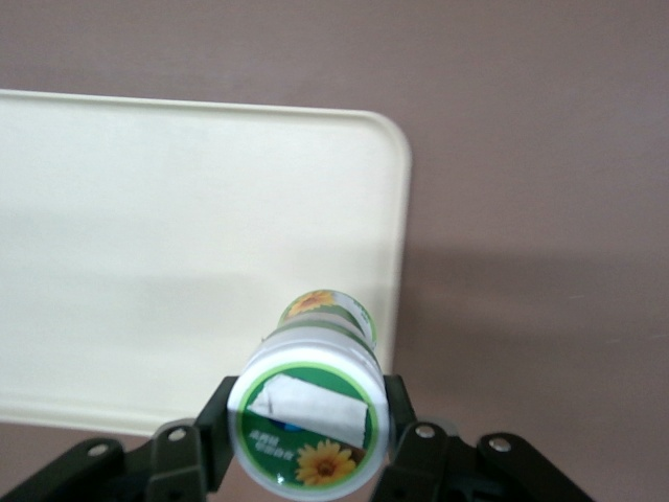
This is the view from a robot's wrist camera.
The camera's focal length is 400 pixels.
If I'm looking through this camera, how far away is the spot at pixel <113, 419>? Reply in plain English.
I'd say 34.6 centimetres.
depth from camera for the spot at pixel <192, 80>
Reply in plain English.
29.0 centimetres from the camera.
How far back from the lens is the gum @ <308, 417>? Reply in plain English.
Roughly 11.6 centimetres from the viewpoint.
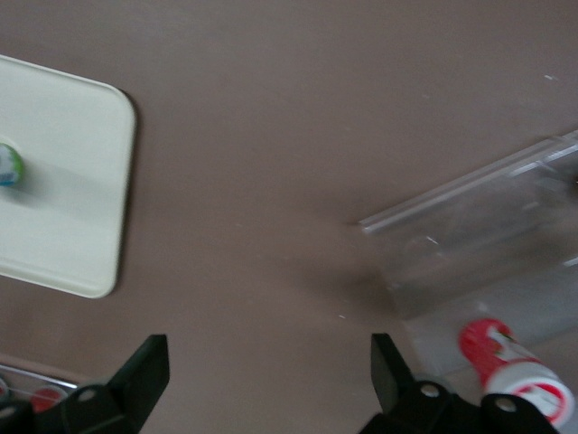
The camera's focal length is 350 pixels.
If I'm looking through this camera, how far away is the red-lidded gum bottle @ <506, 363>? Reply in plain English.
I'd say 27.9 centimetres.
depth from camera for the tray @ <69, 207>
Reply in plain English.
42.4 centimetres from the camera.
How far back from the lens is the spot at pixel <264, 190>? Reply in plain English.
Roughly 40.6 centimetres from the viewpoint.
